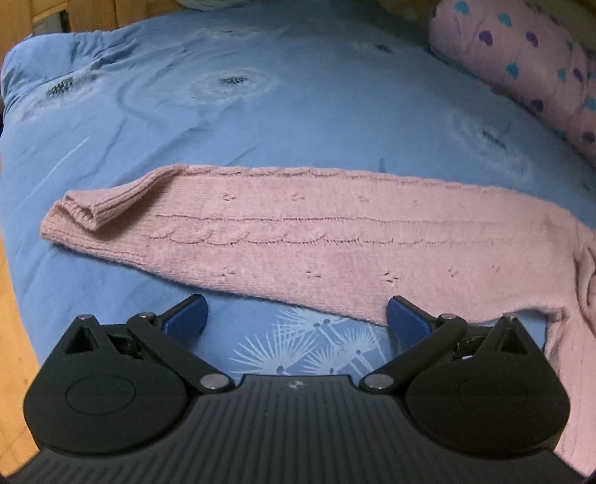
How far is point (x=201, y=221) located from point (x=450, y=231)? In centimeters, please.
About 18.2 centimeters
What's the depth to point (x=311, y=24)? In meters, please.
About 0.592 meters
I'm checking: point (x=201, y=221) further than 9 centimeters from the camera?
Yes
